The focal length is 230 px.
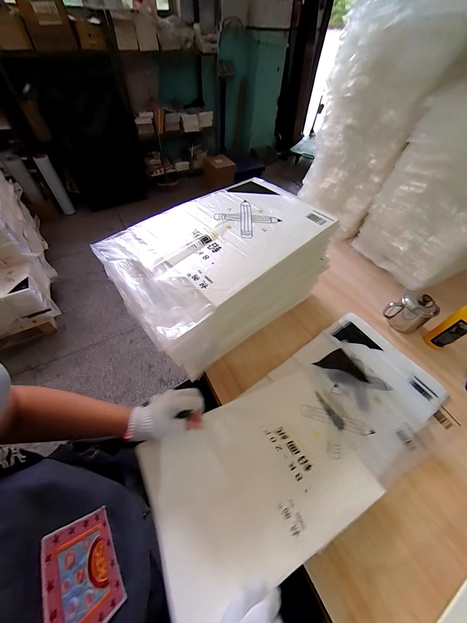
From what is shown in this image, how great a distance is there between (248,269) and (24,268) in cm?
150.1

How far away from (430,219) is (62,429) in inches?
36.91

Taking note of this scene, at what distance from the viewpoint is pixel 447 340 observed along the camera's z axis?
23.33 inches

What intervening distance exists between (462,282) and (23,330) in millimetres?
2122

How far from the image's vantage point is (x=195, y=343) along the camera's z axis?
0.404 m

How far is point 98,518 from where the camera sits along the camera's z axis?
0.242m

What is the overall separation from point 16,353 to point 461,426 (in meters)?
1.886

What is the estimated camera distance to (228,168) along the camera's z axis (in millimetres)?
2408

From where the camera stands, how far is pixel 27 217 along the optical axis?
61.78 inches

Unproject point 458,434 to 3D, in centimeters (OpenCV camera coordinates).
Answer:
(49.0, 26.7, 51.0)

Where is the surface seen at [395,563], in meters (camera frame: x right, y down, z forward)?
(0.266, 0.415, 0.386)

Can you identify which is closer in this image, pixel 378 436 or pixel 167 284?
pixel 167 284

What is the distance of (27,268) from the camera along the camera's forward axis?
4.338 ft

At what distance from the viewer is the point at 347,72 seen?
0.584 meters

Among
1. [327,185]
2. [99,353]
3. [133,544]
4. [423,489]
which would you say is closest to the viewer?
[133,544]

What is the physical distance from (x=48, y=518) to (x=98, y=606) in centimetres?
8.7

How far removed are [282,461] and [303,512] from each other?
0.070m

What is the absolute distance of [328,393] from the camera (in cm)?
51.2

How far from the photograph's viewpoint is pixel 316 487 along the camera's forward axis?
1.268 feet

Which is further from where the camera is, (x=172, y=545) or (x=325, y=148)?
(x=325, y=148)

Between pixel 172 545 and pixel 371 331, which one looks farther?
pixel 371 331

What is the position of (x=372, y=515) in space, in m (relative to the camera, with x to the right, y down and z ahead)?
(0.249, 0.366, 0.420)

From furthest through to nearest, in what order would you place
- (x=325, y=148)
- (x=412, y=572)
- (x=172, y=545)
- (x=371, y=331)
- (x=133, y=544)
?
1. (x=325, y=148)
2. (x=371, y=331)
3. (x=412, y=572)
4. (x=172, y=545)
5. (x=133, y=544)
